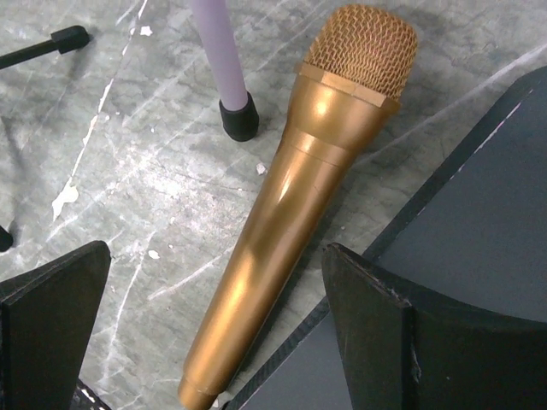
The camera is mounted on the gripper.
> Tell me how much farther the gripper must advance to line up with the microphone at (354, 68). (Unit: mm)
52 millimetres.
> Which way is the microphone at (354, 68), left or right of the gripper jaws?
Right.
